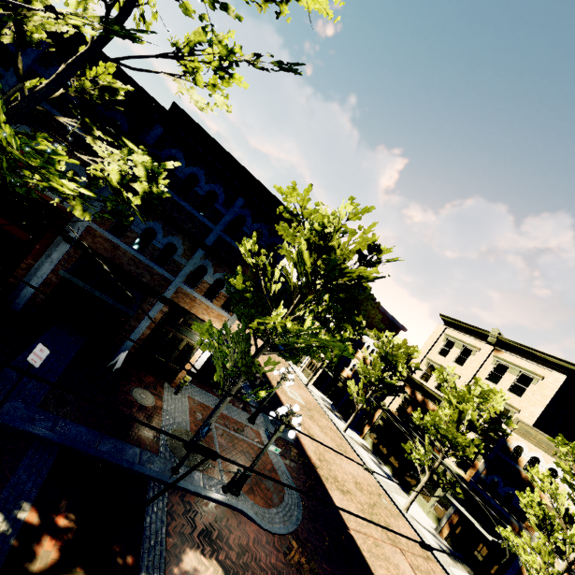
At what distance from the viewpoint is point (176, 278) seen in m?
12.6

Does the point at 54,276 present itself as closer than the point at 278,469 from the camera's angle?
Yes

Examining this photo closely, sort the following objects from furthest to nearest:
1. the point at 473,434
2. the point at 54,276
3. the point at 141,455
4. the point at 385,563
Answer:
the point at 473,434 > the point at 385,563 > the point at 54,276 > the point at 141,455

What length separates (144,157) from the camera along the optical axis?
10.0 meters

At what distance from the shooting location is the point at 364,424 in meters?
32.0

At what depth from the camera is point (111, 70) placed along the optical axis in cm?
1010

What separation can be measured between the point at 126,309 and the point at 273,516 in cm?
906

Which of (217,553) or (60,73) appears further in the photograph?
(217,553)

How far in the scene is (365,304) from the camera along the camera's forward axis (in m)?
9.33

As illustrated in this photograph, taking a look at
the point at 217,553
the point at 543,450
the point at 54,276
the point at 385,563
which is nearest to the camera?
the point at 217,553

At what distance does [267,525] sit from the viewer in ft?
33.5

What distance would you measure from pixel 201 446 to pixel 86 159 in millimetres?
8223

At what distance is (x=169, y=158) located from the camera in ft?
38.8

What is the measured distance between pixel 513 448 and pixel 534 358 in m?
7.11

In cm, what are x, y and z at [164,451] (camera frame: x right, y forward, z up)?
(-407, 984, -539)

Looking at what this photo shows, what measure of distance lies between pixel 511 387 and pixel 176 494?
25.3 metres

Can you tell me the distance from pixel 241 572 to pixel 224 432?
18.9ft

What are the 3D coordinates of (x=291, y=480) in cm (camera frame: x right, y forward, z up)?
(16, 1389, -890)

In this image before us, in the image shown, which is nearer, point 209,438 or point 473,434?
point 209,438

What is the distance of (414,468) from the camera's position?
82.1ft

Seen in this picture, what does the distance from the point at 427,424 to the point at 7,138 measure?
81.4 ft

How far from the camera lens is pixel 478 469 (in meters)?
21.2

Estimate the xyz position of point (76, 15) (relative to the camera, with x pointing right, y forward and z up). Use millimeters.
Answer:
(-4518, 6295, 5809)
